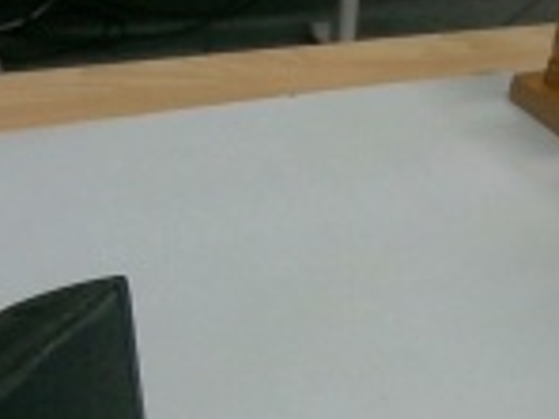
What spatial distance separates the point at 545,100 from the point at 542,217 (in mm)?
94

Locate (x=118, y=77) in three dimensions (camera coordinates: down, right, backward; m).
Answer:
(-0.071, -0.084, -0.489)

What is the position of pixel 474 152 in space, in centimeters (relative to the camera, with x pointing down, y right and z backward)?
(-2.8, 9.6, -39.8)

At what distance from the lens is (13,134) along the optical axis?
39.0cm

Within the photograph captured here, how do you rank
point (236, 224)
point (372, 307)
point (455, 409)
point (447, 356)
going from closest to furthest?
1. point (455, 409)
2. point (447, 356)
3. point (372, 307)
4. point (236, 224)

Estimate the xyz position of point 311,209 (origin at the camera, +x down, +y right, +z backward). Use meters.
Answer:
(0.000, 0.015, -0.351)

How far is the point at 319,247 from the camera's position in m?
0.33

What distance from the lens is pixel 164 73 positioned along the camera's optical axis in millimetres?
496

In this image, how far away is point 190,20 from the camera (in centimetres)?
208.5

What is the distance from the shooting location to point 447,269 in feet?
1.05

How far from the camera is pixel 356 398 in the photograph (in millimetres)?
263

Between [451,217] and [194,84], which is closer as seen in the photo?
[451,217]

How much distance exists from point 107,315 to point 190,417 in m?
0.18

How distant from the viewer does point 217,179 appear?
36.7 centimetres

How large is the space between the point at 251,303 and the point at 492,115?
19.9 centimetres

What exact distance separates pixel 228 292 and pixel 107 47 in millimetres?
1708

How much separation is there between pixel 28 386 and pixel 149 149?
315mm

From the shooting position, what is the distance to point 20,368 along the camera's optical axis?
73mm

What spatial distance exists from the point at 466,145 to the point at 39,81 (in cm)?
22.9

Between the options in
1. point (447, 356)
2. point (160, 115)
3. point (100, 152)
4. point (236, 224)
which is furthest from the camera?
point (160, 115)

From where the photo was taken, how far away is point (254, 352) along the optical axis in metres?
0.28

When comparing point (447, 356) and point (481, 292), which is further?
point (481, 292)

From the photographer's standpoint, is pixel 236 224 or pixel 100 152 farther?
pixel 100 152
